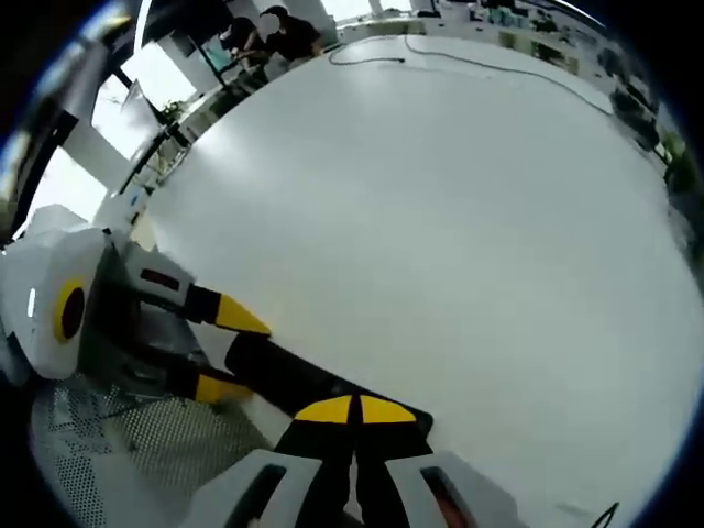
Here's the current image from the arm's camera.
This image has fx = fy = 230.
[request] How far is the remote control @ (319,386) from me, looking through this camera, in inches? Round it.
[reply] 5 in
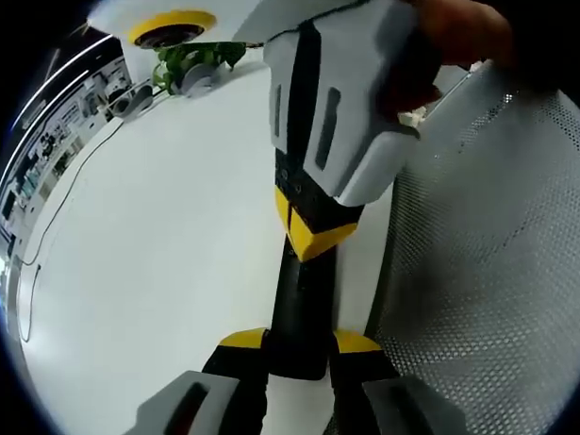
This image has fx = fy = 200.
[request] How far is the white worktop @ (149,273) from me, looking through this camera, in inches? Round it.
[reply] 6 in
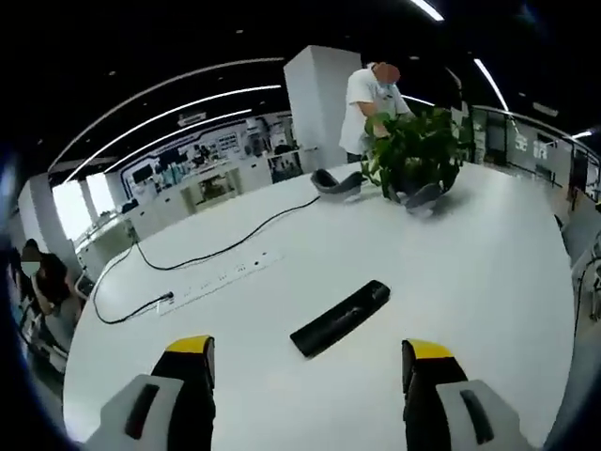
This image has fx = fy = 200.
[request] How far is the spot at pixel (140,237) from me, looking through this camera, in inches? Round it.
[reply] 69 in
